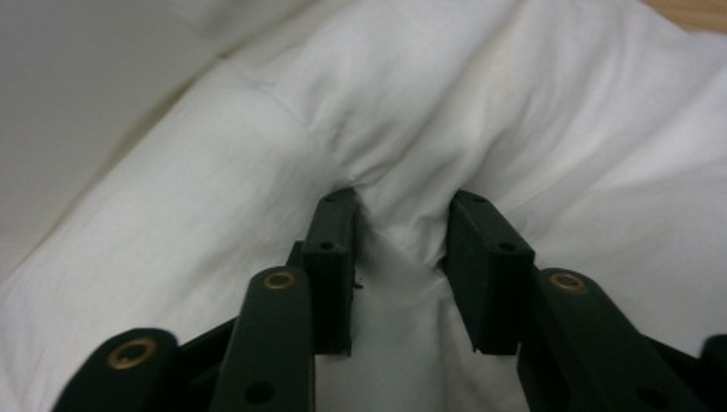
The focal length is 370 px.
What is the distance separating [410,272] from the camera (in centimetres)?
10.4

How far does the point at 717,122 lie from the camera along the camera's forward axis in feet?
0.371

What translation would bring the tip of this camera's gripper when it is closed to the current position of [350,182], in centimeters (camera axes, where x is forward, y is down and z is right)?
(0.6, -1.4, -1.3)

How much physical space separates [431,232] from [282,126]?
0.058 m

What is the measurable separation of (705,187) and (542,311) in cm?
8.2

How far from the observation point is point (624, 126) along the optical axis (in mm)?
115

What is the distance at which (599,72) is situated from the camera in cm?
11.9

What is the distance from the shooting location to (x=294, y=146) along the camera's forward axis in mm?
116

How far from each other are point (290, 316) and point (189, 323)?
0.169 ft

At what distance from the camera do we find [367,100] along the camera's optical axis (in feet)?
0.366

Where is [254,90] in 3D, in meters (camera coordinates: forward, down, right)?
(0.133, -0.041, -0.039)

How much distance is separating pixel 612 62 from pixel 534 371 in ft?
0.346

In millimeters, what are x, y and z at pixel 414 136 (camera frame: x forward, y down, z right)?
(112, -21, 15)

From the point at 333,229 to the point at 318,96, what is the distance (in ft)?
0.176

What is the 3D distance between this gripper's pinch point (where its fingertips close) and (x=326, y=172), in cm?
2.7

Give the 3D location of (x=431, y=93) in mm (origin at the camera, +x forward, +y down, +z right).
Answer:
(112, -34, 20)

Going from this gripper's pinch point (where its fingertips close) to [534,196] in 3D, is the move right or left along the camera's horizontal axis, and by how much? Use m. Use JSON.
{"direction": "right", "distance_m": 0.044}

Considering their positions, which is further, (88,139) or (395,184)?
(88,139)

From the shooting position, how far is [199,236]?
105 mm

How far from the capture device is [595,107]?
117mm

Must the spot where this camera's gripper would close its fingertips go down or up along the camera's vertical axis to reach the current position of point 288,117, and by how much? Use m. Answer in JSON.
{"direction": "up", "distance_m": 0.035}

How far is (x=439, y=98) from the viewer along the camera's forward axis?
112 mm

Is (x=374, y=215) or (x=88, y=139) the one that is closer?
(x=374, y=215)
